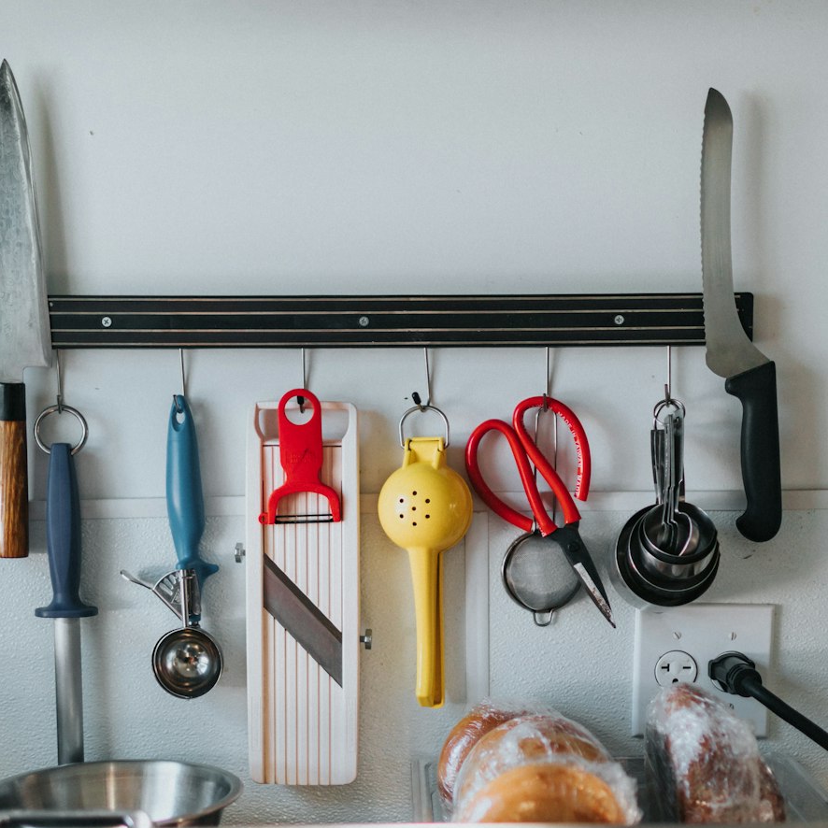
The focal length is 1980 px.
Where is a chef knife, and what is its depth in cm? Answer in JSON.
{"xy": [14, 311], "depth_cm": 168.0}
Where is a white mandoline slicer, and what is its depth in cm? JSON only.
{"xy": [302, 592], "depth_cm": 172.7}
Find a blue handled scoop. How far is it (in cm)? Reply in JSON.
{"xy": [187, 526], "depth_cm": 170.4}
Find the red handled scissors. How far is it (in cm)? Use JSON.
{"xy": [552, 481], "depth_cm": 169.0}
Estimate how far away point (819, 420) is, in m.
1.74
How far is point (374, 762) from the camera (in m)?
1.78
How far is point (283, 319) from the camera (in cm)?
169.1
